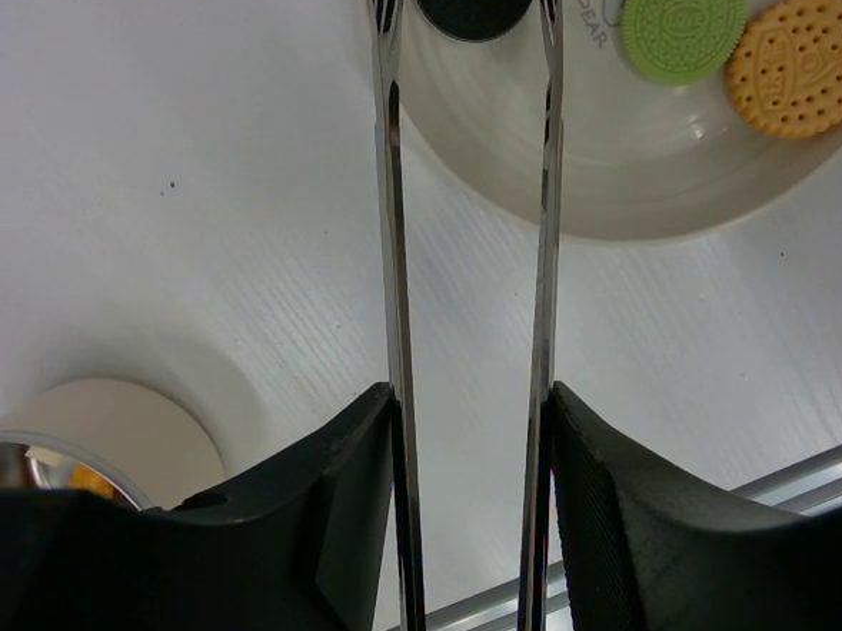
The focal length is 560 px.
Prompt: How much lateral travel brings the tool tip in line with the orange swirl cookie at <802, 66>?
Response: 11.8 cm to the right.

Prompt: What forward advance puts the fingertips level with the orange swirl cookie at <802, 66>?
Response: Close to 11.6 cm.

